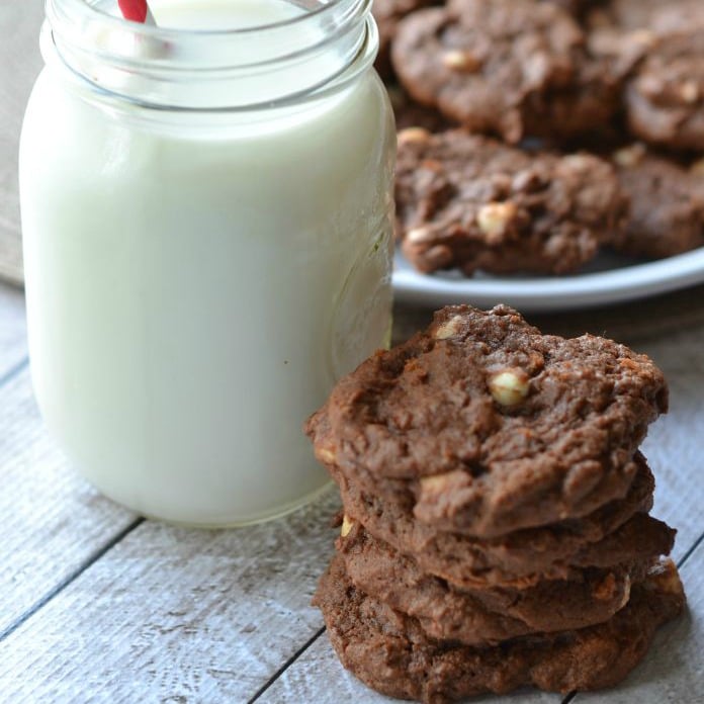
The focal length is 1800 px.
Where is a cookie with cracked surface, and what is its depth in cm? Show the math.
Pixel: (492, 421)
Edges: (306, 427), (665, 409)
Size in the image = √((665 − 306)² + (427 − 409)²) = 359 px
Real size ≈ 6.8 cm
Depth = focal length × real size ÷ size in the image = 1800 × 6.8 ÷ 359 = 34.1 cm
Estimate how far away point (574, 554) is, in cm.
33.9
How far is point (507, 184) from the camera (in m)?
0.461
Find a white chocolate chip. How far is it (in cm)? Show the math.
Pixel: (495, 220)
Edges: (487, 240), (507, 202)
Size in the image = √((507 − 487)² + (240 − 202)²) = 43 px
Real size ≈ 1.1 cm
Depth = focal length × real size ÷ size in the image = 1800 × 1.1 ÷ 43 = 46.0 cm
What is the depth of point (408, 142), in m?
0.479
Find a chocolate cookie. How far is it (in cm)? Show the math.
Pixel: (490, 668)
Edges: (335, 646), (681, 610)
Size in the image = √((681 − 335)² + (646 − 610)²) = 348 px
Real size ≈ 6.9 cm
Depth = focal length × real size ÷ size in the image = 1800 × 6.9 ÷ 348 = 35.7 cm
